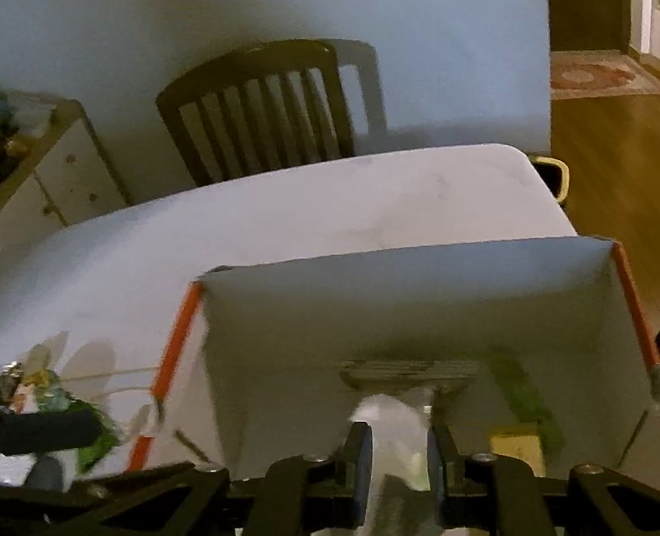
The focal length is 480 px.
Along the viewing direction, how far away is the surface at (277, 150)? Reply in plain English.
Answer: The camera is 123 cm from the surface at (277, 150).
Estimate the camera's range to the surface at (213, 193). Reply in plain English.
Answer: It's roughly 62 cm from the lens.
So how far away from us is the surface at (380, 379) in this picture? Reply in plain English.
Answer: It's roughly 32 cm from the lens.
How far does the surface at (339, 40) lie from the point of view of this shot? Reply in plain English.
Answer: Depth: 112 cm.
What's the camera's distance to the surface at (38, 329)? Reply in plain English.
Answer: Somewhere near 53 cm.
Estimate the camera's range to the surface at (75, 402). Reply in plain English.
Answer: I'd estimate 41 cm.
Give the depth of the surface at (651, 110) relative to the camera. Reply in plain English.
Answer: Looks like 188 cm.
